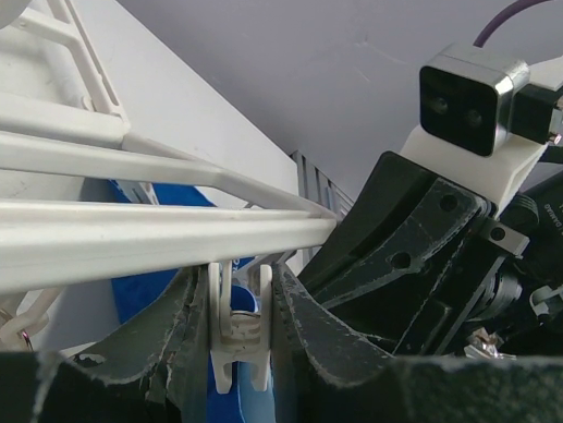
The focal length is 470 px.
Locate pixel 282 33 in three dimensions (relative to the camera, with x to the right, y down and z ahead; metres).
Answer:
(0.000, -0.223, 0.615)

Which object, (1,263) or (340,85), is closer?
(1,263)

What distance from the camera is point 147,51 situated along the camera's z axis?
0.527 metres

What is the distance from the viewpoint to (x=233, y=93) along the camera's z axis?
0.661 m

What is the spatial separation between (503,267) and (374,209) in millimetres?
86

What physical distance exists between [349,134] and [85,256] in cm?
62.6

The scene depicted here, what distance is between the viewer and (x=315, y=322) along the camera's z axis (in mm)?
96

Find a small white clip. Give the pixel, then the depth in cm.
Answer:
(249, 325), 13.8 cm

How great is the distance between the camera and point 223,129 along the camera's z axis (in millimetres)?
565

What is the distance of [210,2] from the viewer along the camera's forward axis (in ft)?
1.929

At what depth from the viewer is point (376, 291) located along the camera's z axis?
241 millimetres

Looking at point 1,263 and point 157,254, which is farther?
point 157,254

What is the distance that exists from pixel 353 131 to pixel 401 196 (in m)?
0.472

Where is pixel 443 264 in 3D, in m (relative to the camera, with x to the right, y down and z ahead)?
(0.078, 0.027, 0.237)

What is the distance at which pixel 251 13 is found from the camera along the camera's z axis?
59.8 cm

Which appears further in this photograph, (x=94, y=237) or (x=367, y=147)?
(x=367, y=147)

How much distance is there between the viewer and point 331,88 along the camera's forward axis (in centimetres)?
66.3

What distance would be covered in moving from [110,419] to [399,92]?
668 mm
